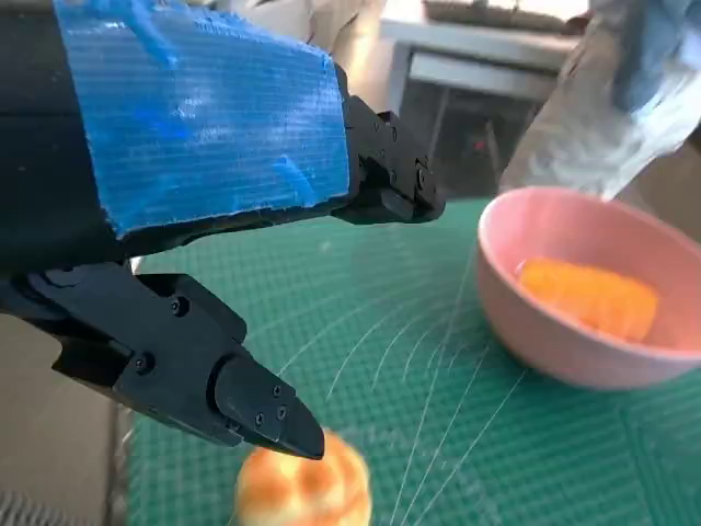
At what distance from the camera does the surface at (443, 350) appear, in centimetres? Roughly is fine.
About 36 centimetres from the camera.
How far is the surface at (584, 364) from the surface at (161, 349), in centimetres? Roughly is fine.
Straight line: 28 centimetres.
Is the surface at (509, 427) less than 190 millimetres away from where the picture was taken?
No
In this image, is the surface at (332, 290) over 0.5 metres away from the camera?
No
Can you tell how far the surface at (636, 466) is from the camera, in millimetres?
The camera is 302 millimetres from the surface at (636, 466).
